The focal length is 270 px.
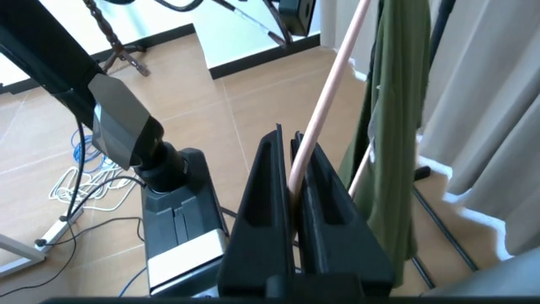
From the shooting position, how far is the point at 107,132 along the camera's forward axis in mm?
391

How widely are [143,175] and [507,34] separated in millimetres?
880

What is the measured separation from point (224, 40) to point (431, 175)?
148.4 cm

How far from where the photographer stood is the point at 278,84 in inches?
67.81

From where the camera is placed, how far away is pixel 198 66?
2.091 meters

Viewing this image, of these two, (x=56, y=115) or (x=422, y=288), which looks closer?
(x=422, y=288)

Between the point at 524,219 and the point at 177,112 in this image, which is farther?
the point at 177,112

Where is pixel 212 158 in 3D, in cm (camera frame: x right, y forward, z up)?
(-30.8, 150.2, -3.3)

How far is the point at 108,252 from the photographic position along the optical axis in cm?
119.2

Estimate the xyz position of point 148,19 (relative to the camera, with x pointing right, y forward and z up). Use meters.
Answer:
(-1.044, 2.367, 1.164)

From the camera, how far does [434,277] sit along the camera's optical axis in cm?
92.9

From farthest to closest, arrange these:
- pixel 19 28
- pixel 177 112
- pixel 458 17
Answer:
pixel 177 112
pixel 458 17
pixel 19 28

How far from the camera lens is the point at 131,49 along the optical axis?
2.448 m

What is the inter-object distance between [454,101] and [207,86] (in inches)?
58.30

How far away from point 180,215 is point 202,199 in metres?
0.049

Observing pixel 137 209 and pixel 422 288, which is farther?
pixel 137 209

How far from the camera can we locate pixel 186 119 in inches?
69.11

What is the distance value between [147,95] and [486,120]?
2.010 metres

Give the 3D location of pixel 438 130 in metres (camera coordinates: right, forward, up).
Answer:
(0.651, 1.041, 0.084)

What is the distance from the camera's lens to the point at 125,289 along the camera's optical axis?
3.529 feet

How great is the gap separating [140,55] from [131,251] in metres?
1.902

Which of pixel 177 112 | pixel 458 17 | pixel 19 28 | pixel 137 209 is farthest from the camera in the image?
pixel 177 112

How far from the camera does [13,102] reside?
7.445ft
